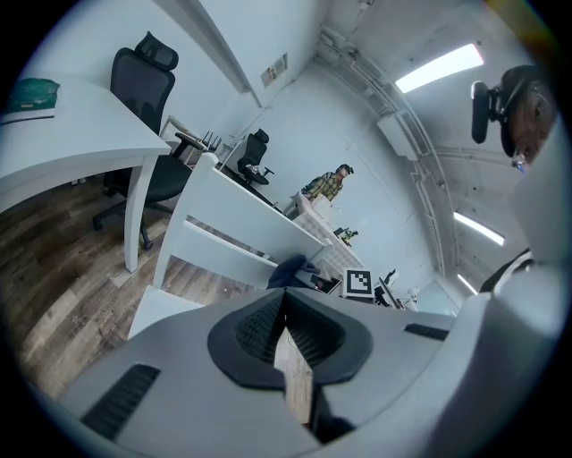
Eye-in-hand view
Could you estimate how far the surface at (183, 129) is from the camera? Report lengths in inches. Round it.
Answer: 29in.
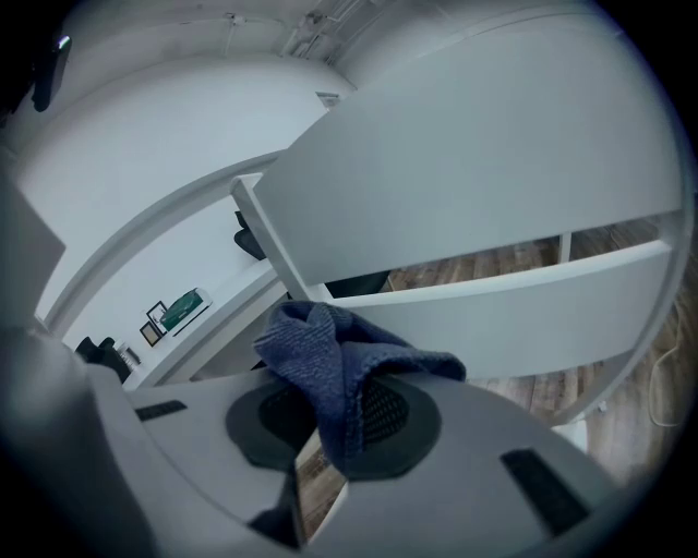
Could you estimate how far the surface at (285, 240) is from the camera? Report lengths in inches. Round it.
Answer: 5in.
